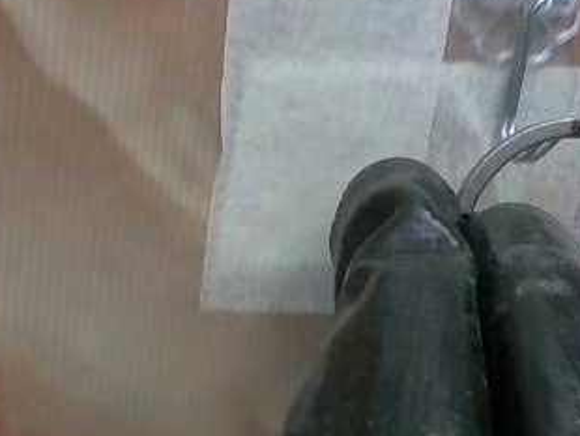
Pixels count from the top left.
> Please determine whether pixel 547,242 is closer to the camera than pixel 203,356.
yes
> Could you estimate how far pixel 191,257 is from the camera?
122 mm
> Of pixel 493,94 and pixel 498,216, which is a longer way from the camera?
pixel 493,94
